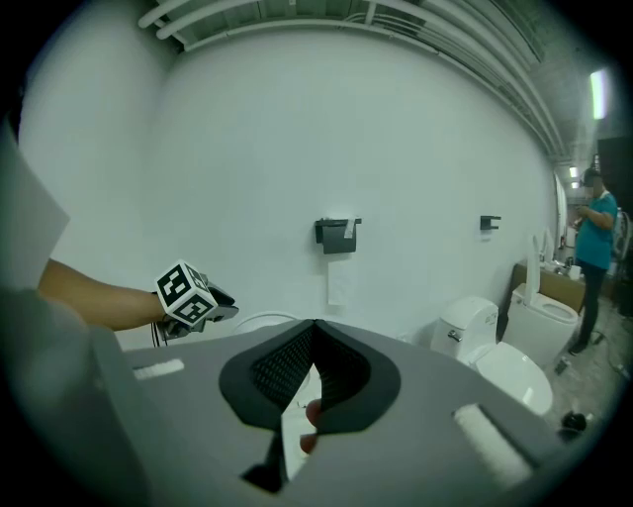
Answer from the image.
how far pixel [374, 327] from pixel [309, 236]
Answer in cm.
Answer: About 61.6 cm.
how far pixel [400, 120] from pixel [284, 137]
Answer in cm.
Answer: About 62.1 cm.
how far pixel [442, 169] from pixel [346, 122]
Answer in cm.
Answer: About 59.3 cm.
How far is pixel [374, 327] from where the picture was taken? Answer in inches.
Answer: About 29.6 in.
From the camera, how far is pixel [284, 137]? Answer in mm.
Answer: About 592 mm.
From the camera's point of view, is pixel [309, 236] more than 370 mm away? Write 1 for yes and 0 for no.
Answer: 1
